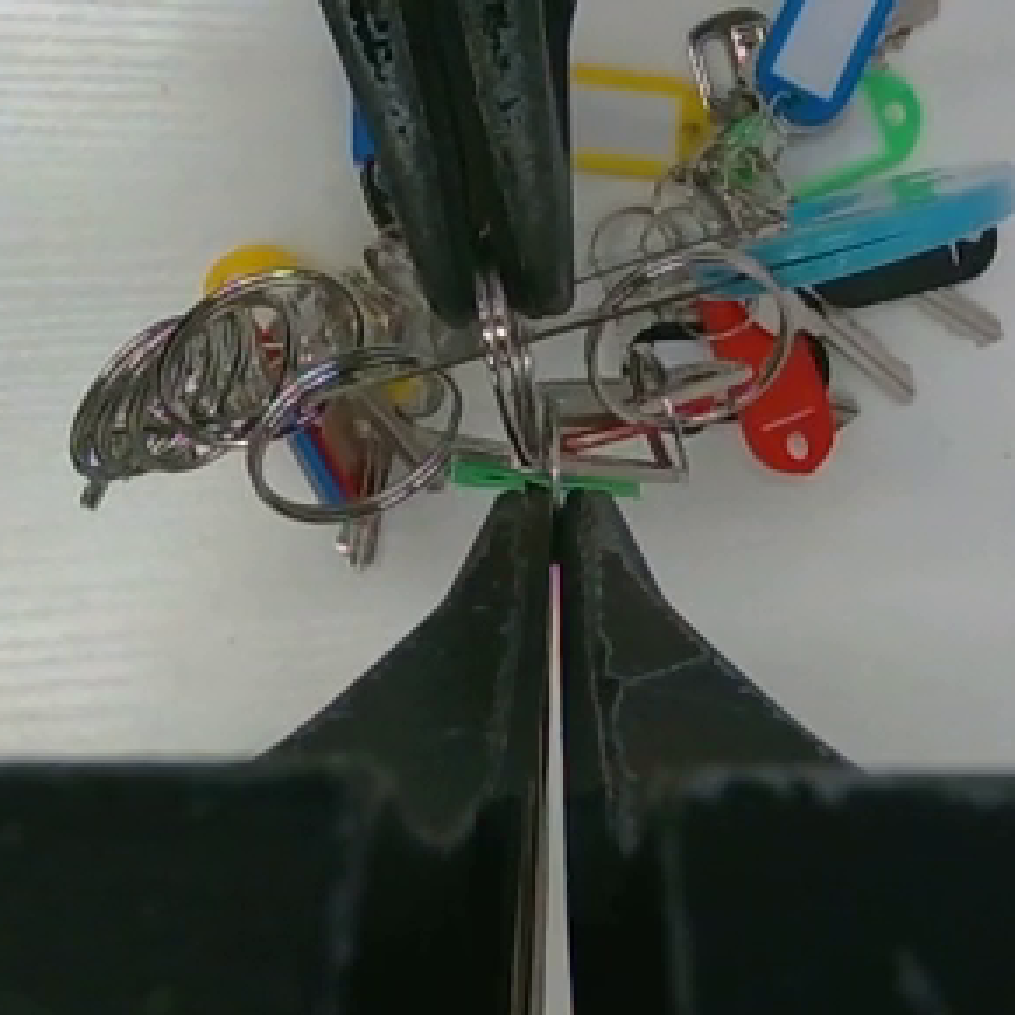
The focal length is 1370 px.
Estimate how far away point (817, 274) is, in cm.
28.7
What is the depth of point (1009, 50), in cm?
31.2
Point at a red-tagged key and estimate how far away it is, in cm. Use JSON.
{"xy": [792, 425], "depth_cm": 29.6}
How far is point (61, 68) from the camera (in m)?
0.28
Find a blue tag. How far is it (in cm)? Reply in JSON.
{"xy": [831, 22], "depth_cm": 29.4}
